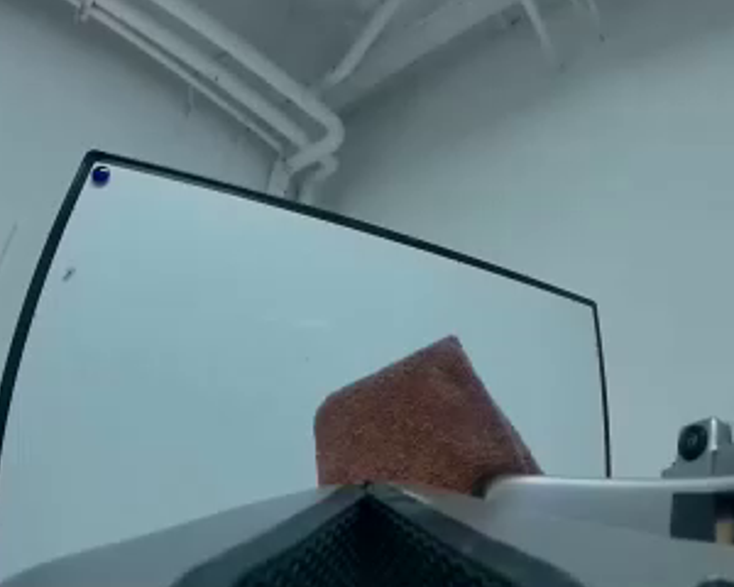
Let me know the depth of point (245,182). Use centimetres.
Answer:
187
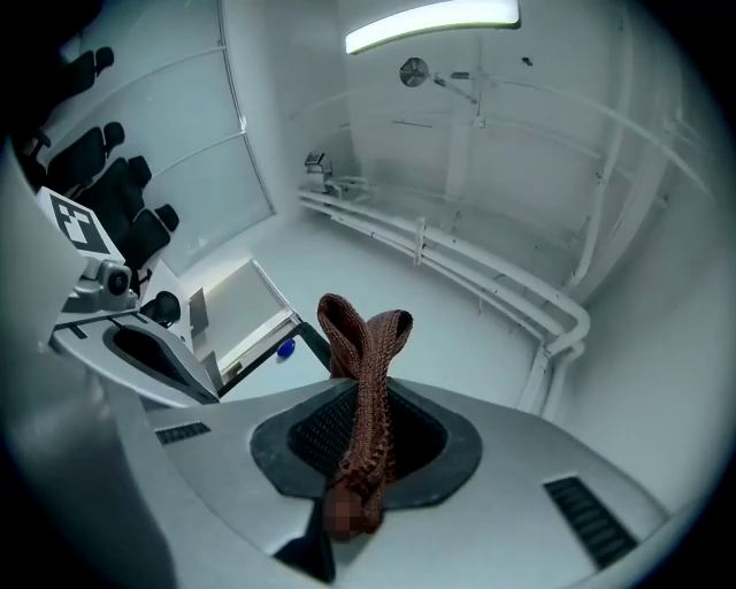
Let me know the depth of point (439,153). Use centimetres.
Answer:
152
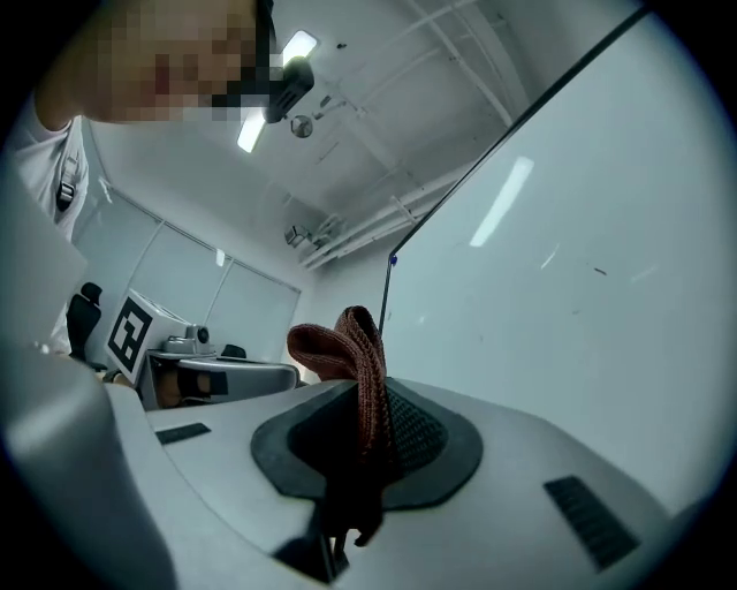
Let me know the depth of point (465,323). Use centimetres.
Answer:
22
